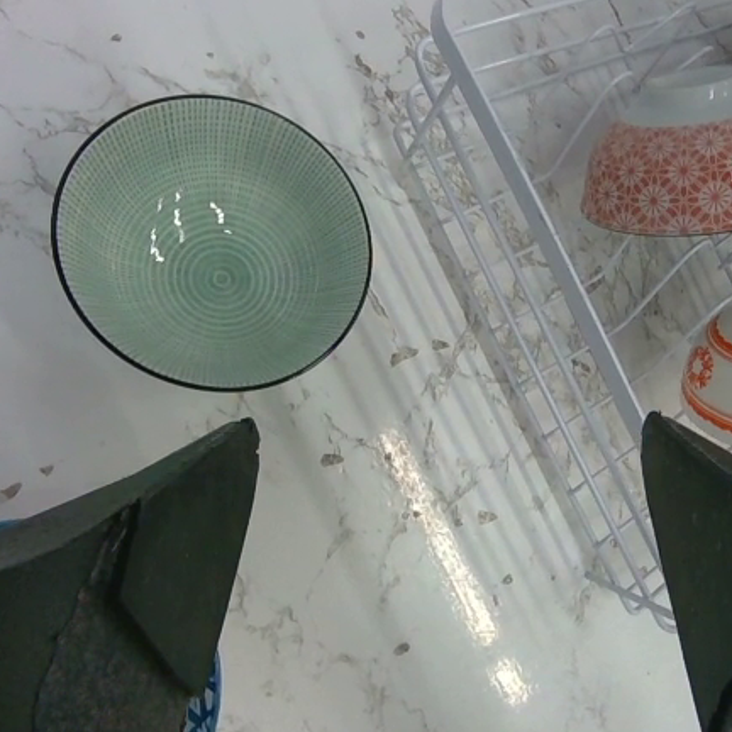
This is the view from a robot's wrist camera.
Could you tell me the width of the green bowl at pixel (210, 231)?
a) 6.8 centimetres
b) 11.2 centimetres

b)

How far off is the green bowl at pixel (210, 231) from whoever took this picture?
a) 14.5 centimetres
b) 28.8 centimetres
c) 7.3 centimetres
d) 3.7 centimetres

b)

